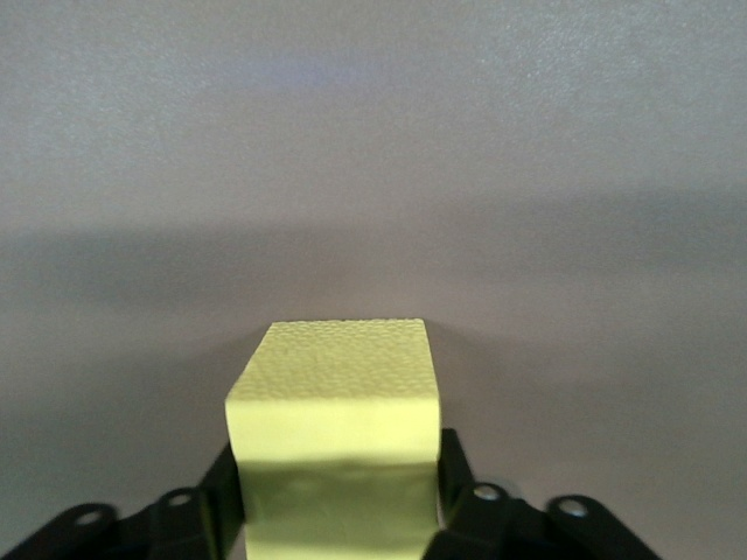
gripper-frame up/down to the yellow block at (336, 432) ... Up 24 mm
